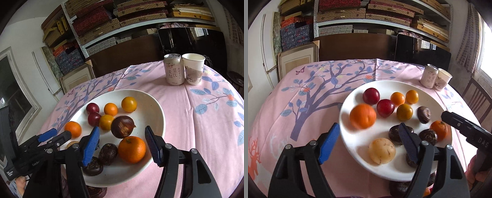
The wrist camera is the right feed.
Input: how far away is the blurred orange located at <363, 116> from the camera in this shot
Output: 6.0 inches
Input: Tell me how wide the blurred orange located at <363, 116> is.
Output: 1.9 inches
Input: How far does the pale yellow fruit located at <382, 151> sit from the white plate located at <353, 144>?
Output: 1.8 inches
